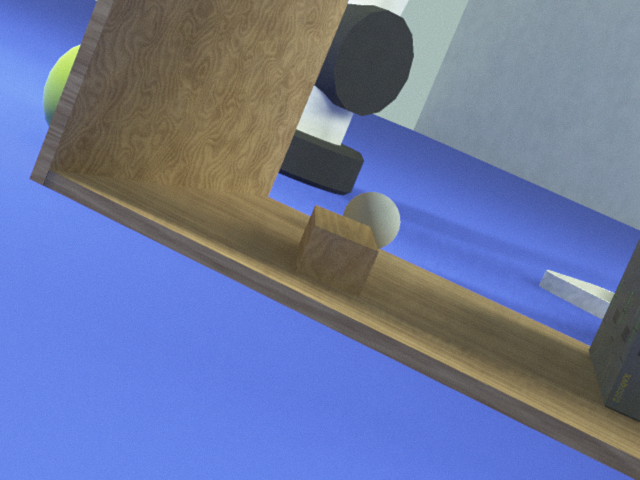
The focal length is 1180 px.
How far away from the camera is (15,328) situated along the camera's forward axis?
273mm

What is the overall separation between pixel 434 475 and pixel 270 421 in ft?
0.146

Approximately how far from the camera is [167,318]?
338 mm

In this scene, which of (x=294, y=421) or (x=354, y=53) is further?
(x=354, y=53)

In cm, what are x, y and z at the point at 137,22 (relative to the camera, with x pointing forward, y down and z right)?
(46.9, -8.6, -7.2)

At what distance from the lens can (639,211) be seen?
4.691m

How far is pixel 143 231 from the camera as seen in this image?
1.452ft

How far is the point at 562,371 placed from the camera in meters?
0.488

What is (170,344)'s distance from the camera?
31.3 cm

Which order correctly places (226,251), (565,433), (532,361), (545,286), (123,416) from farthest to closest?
1. (545,286)
2. (532,361)
3. (226,251)
4. (565,433)
5. (123,416)

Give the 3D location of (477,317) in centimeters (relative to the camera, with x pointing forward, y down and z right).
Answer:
(53.8, 3.5, 7.2)

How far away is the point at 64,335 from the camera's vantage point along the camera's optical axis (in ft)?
0.928

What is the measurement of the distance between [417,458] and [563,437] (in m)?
0.102

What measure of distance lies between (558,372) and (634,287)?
5.7 cm

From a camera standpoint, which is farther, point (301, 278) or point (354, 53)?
point (354, 53)

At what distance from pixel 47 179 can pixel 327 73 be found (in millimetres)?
451

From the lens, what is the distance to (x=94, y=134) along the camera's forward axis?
475mm
